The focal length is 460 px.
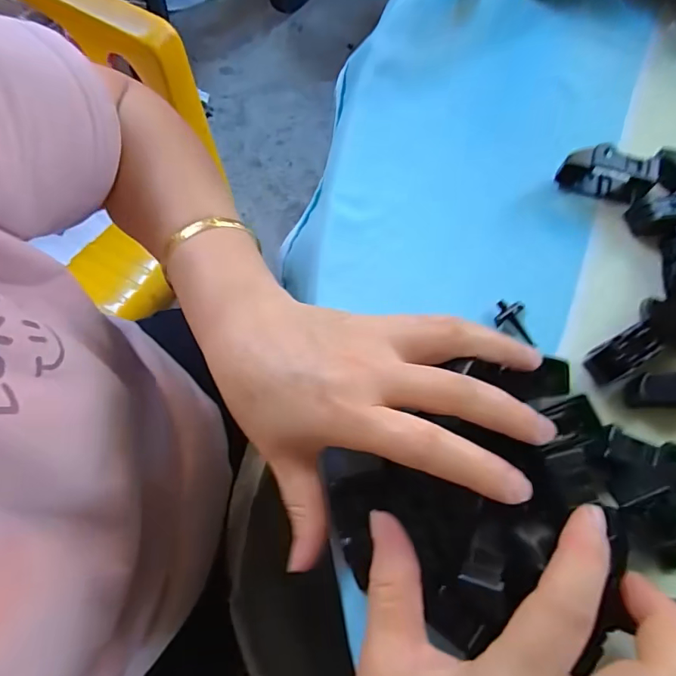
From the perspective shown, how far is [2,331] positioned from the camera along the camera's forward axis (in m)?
0.182

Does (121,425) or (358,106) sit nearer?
(121,425)

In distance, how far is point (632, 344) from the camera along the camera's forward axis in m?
0.234

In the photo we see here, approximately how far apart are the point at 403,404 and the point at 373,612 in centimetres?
8.1

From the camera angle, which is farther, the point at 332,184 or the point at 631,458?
the point at 332,184

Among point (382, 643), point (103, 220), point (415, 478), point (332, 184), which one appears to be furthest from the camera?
point (103, 220)

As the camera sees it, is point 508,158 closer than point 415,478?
No

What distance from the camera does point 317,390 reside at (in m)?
0.191

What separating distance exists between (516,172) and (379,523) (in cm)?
22.0

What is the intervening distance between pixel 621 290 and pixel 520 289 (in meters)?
0.058

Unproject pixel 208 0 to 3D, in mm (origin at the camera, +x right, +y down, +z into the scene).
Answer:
(-432, -1126, 1529)

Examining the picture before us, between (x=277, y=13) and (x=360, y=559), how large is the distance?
169.8 centimetres

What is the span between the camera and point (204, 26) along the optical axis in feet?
4.730

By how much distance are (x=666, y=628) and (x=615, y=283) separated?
0.178 metres

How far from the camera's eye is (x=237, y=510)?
1.385 feet

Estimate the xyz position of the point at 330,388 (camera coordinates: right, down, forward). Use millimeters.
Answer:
(-3, 21, 190)

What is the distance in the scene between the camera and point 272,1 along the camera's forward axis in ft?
4.877

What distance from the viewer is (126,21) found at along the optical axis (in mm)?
623

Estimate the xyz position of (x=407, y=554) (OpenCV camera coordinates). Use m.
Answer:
(0.027, 0.086, 0.184)

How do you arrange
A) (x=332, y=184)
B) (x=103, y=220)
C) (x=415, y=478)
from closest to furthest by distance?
(x=415, y=478) → (x=332, y=184) → (x=103, y=220)

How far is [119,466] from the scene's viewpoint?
0.249 m

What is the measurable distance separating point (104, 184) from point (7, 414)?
5.74 inches

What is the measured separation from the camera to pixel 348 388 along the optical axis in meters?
0.190
